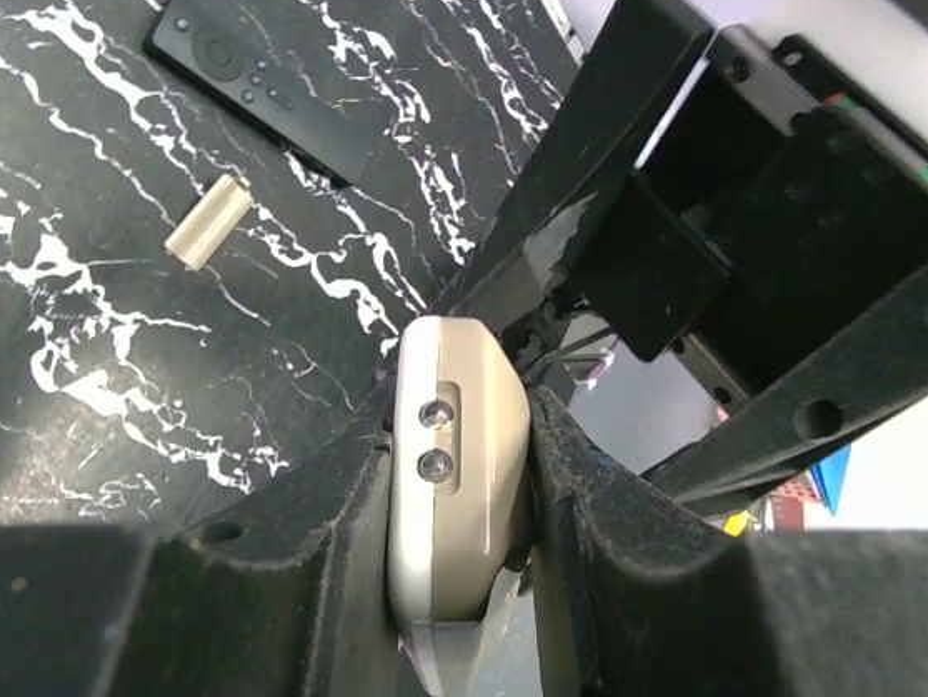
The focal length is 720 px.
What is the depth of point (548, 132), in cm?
17.5
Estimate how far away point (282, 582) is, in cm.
5.0
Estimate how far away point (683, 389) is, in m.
0.835
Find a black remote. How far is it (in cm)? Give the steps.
Pixel: (189, 42)
Endpoints: (158, 18), (366, 166)
Apparent size = √((366 − 158)² + (166 − 18)²) = 255 px
Actual size ≈ 15.3 cm
Depth = focal length × actual size / apparent size = 720 × 15.3 / 255 = 43.2 cm
